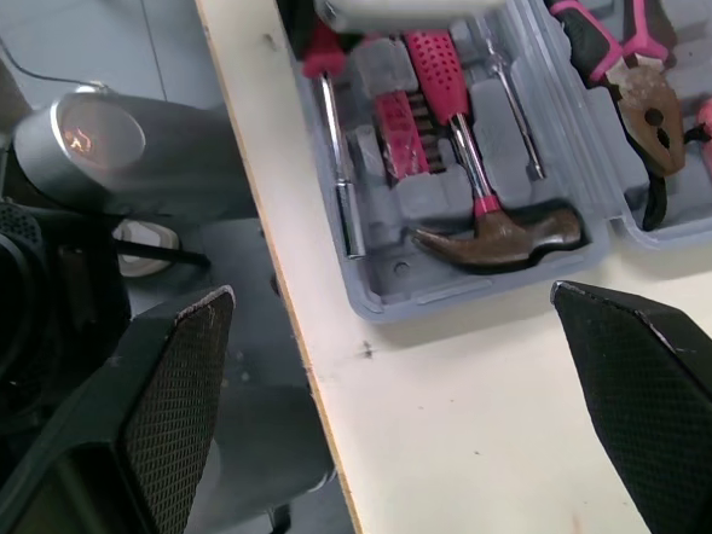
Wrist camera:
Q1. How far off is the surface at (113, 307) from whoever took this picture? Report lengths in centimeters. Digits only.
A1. 30.0

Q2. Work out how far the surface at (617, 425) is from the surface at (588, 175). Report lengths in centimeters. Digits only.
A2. 16.4

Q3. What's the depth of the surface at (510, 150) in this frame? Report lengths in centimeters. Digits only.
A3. 22.4

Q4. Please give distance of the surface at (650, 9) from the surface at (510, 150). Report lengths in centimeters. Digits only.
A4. 10.2

